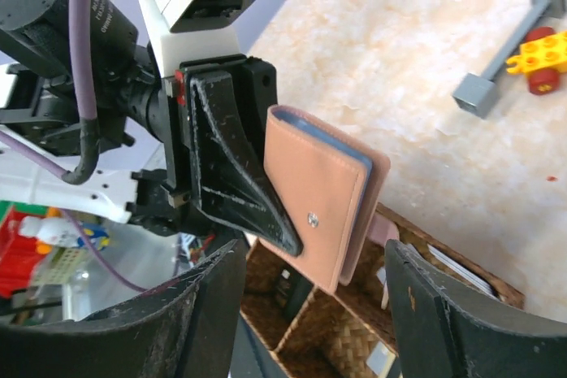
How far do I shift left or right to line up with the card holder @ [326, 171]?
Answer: 0.5 centimetres to the right.
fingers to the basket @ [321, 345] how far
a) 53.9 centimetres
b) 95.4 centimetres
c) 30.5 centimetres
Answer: c
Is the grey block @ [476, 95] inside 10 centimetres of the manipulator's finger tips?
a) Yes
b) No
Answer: b
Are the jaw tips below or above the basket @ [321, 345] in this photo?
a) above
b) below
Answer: a
